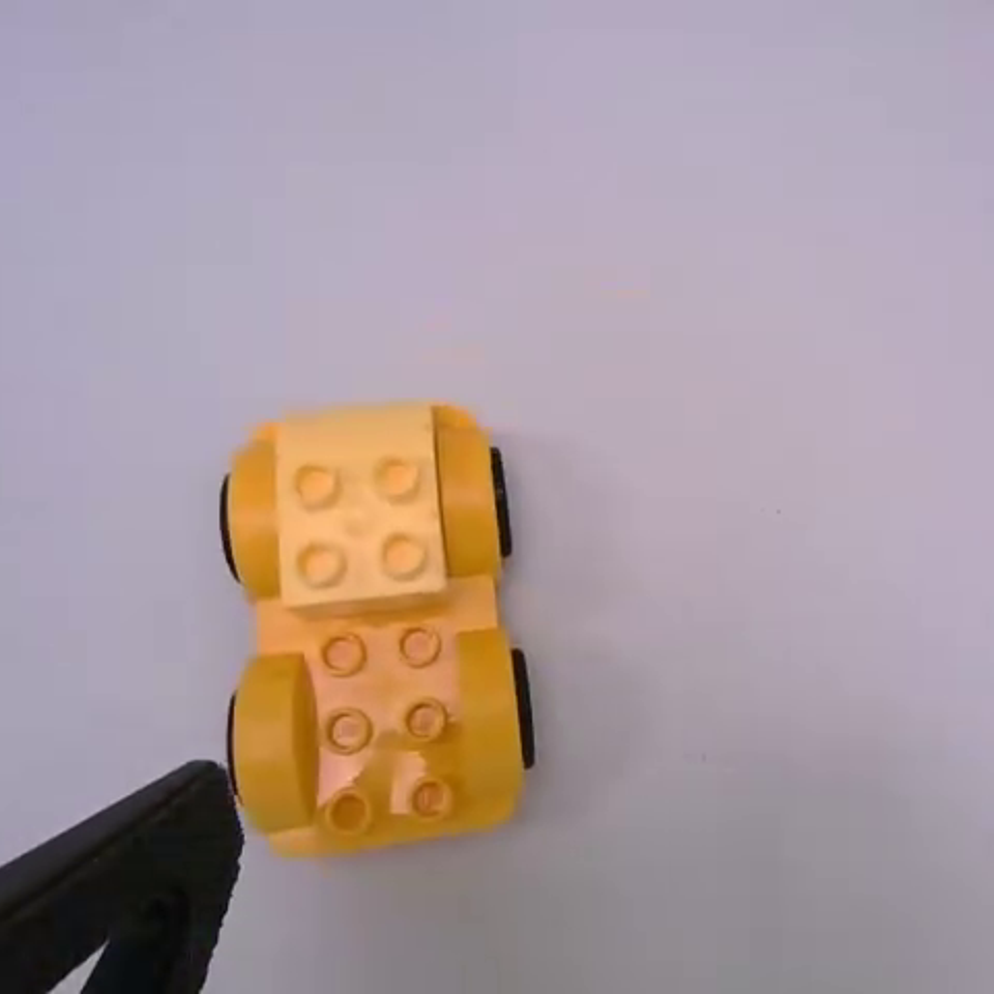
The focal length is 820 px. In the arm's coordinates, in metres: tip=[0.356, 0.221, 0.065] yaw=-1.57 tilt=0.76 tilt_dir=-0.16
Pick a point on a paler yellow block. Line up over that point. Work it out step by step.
Paler yellow block: pixel (363, 508)
Spot straight below the gripper: (559, 778)
Offset right in the picture ~ -0.044 m
Offset up in the picture ~ 0.053 m
Picture right, in the arm's axes = (cos(yaw), sin(yaw)) = (cos(-1.57), sin(-1.57)) = (0.001, -1.000)
Picture up, in the arm's axes = (-sin(yaw), cos(yaw)) = (1.000, 0.001)
Move = offset right * picture right + offset up * picture up = -0.044 * (0.001, -1.000) + 0.053 * (1.000, 0.001) = (0.053, 0.044) m
Target = tip + move = (0.356, 0.221) + (0.053, 0.044) = (0.409, 0.265) m
Length of the move = sqrt(0.053**2 + 0.044**2) = 0.069 m
Lined up before the move (within 0.02 m)? 0.069 >= 0.02, so no
